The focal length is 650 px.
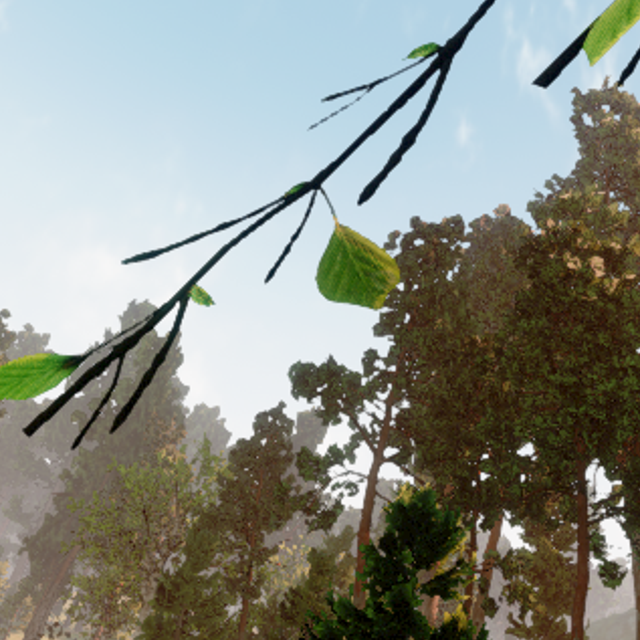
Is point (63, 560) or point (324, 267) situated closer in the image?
point (324, 267)

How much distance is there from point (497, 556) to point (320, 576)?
1346cm

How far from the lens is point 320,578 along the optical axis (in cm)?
4432

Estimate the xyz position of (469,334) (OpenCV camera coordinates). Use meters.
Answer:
(10.78, 1.00, 44.28)

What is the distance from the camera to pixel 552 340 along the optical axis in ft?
112

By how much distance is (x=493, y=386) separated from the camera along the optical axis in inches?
1435

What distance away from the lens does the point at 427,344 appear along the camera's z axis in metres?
44.4

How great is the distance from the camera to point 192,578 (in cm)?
4968

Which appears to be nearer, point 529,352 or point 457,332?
point 529,352

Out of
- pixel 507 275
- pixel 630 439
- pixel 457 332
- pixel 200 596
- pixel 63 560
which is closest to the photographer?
pixel 630 439

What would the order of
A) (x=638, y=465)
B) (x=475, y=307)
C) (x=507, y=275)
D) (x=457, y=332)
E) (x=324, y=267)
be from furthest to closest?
(x=475, y=307)
(x=507, y=275)
(x=457, y=332)
(x=638, y=465)
(x=324, y=267)

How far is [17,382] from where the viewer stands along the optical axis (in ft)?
7.51

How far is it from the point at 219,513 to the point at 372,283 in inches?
2179

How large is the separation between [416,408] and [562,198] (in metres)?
19.4

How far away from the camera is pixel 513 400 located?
35.9 meters

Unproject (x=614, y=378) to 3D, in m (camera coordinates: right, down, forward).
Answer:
(13.98, 2.80, 28.43)

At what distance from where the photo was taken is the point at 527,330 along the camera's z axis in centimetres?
3278

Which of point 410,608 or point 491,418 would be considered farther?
point 491,418

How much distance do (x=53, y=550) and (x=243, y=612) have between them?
4114 centimetres

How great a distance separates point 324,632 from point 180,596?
134 feet

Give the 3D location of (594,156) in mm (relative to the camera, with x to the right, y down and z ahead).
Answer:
(26360, -15598, 57202)

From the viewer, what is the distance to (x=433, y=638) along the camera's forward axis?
12677 mm

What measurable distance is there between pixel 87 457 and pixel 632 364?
72.5 m
